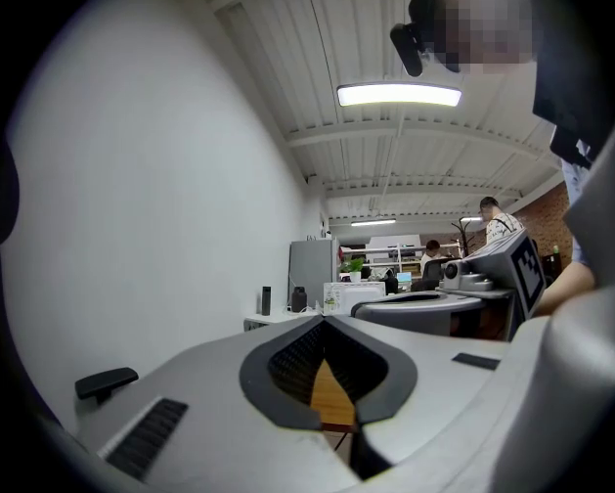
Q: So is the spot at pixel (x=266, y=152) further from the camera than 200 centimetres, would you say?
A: No
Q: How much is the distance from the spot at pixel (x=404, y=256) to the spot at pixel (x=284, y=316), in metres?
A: Approx. 3.723 metres
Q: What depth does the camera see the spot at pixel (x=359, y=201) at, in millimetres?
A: Approx. 3313 millimetres
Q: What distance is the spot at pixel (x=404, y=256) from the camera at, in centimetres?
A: Approx. 350.8 centimetres
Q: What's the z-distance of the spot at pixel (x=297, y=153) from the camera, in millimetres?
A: Approx. 2049 millimetres
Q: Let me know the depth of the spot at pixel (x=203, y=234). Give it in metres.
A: Approx. 0.713 metres
